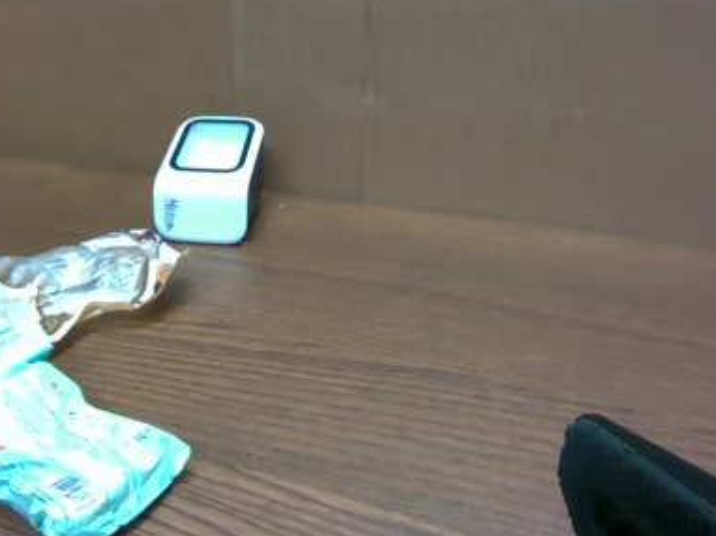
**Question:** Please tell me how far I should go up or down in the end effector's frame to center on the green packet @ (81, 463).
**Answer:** 6.3 inches down

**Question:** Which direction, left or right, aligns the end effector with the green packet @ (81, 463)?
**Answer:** left

